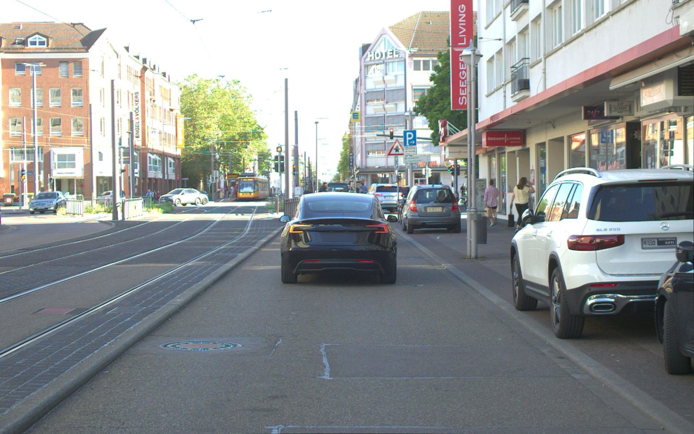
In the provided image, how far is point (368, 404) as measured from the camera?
341 inches

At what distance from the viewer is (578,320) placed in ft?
39.5

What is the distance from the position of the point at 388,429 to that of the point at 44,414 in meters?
2.22

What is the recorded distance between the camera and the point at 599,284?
37.9 feet

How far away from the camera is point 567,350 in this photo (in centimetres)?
1162

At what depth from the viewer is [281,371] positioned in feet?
33.6

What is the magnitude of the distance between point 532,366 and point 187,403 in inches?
133

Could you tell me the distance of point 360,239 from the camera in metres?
18.7

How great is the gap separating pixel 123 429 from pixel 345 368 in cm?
313

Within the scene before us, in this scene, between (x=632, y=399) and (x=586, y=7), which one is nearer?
(x=632, y=399)

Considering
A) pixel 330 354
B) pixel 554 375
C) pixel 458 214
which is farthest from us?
pixel 458 214

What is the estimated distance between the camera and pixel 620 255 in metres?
11.5

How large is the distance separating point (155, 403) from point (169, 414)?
0.44 meters

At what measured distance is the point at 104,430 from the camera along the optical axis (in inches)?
306

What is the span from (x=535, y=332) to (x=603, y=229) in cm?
191

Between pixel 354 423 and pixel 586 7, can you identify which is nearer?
pixel 354 423

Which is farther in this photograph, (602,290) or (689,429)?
(602,290)

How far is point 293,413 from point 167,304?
703 cm

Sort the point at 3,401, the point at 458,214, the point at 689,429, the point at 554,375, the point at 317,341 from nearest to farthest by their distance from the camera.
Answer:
the point at 689,429, the point at 3,401, the point at 554,375, the point at 317,341, the point at 458,214

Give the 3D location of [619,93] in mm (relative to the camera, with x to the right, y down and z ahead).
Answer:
(5939, -2563, 26754)

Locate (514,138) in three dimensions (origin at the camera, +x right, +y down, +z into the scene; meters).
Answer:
(5.65, -2.45, 41.30)

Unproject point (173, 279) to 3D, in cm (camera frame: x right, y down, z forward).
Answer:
(-264, 103, 1905)

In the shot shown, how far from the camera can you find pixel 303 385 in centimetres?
945
